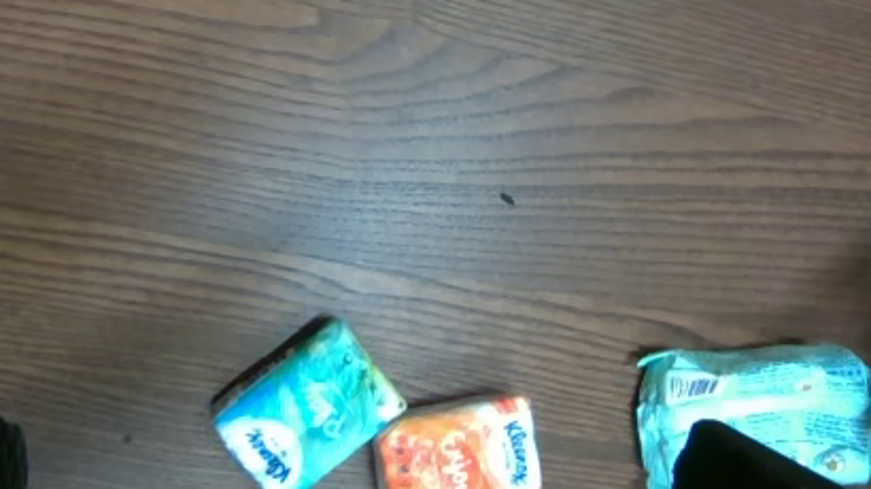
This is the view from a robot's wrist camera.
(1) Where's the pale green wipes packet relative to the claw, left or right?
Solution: right
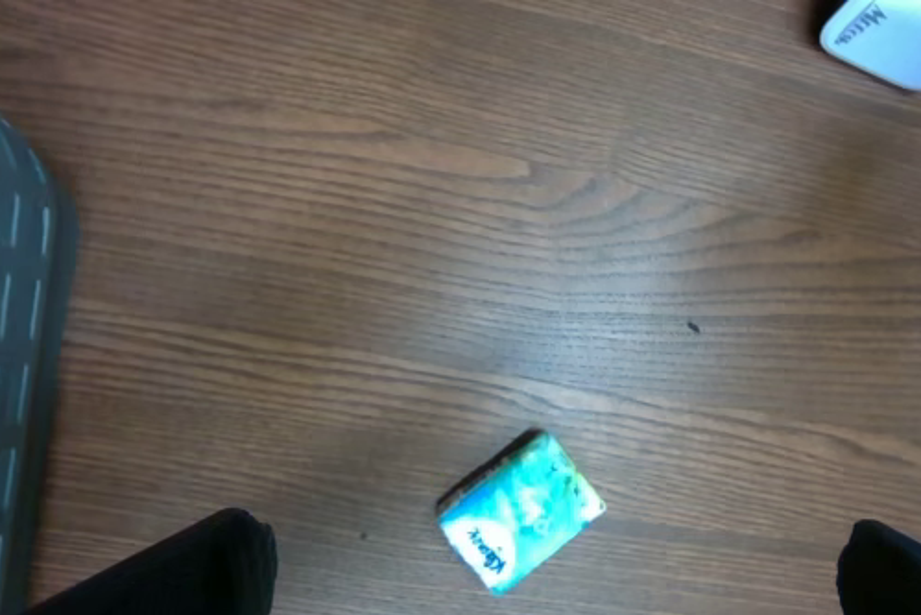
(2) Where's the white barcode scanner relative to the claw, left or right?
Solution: right
